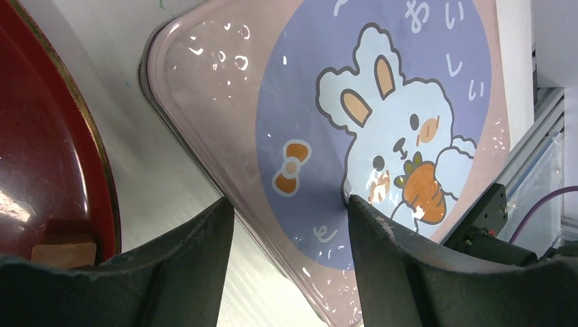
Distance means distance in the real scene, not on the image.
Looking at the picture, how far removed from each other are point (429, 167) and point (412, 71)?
5.9 cm

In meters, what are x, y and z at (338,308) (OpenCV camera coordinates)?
(0.024, 0.077, 0.158)

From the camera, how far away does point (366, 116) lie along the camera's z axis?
0.459 ft

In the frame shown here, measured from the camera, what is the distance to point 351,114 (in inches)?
5.31

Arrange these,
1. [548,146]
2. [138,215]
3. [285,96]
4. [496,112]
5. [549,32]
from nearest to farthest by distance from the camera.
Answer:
1. [285,96]
2. [138,215]
3. [496,112]
4. [549,32]
5. [548,146]

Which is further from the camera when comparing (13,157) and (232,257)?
(232,257)

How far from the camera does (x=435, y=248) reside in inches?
3.28

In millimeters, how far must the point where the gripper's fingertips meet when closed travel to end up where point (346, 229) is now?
32

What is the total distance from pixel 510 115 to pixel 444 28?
0.28 m

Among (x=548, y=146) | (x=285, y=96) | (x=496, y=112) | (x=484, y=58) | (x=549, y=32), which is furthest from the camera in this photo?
(x=548, y=146)

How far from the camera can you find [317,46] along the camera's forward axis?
4.61 inches

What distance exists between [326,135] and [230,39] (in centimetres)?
5.6

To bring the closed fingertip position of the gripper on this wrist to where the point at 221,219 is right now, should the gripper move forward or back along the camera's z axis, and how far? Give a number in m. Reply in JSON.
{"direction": "back", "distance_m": 0.028}

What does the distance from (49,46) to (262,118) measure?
0.244 ft

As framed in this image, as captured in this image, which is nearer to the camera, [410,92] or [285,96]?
[285,96]

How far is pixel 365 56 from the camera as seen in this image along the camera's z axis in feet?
0.43

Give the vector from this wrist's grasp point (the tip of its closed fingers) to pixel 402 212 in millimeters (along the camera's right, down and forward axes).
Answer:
(65, 9, 22)

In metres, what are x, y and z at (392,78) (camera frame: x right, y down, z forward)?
(0.048, -0.042, 0.143)

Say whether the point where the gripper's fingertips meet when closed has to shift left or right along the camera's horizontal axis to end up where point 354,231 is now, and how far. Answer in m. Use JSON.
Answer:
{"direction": "right", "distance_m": 0.029}

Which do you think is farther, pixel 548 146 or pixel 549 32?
pixel 548 146

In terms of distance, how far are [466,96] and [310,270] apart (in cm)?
13.8

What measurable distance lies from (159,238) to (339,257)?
92 millimetres

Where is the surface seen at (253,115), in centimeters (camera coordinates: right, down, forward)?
(-1.5, -1.8, 11.0)

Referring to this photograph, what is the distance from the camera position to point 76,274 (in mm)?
41

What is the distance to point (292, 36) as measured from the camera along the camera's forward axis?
0.11 meters

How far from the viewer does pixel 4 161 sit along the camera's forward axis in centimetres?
11.4

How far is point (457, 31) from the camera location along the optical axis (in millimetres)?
158
